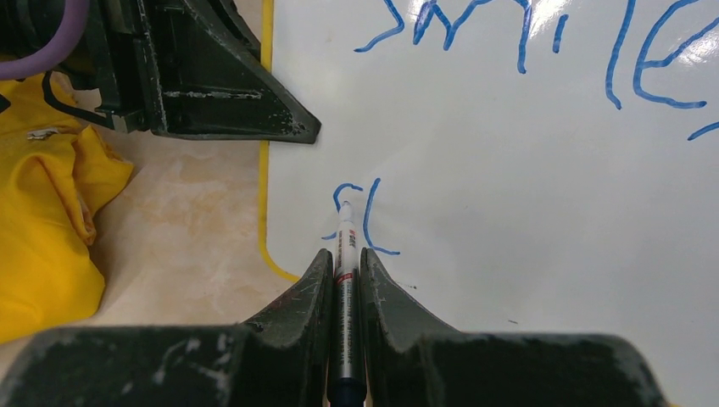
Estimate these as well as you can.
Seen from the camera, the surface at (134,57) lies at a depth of 18 cm.
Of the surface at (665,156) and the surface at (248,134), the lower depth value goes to the surface at (665,156).
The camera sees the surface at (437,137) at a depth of 19 cm.
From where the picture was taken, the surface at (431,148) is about 19 cm away.
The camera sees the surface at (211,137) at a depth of 20 cm.
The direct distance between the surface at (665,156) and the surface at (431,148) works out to 10 cm.
